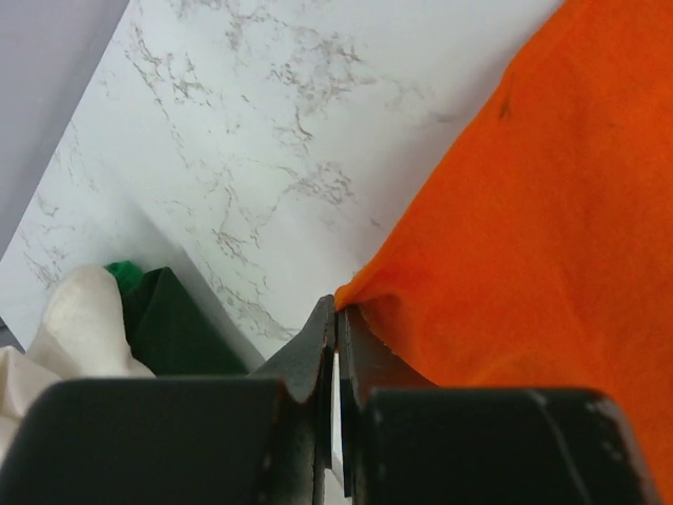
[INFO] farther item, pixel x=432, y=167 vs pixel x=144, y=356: Pixel x=144, y=356
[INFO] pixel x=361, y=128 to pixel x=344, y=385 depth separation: 3.6 inches
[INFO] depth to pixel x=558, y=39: 5.2 inches
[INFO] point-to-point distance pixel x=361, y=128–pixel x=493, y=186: 2.2 inches
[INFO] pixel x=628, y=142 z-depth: 5.4 inches
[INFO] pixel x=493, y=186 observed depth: 6.2 inches
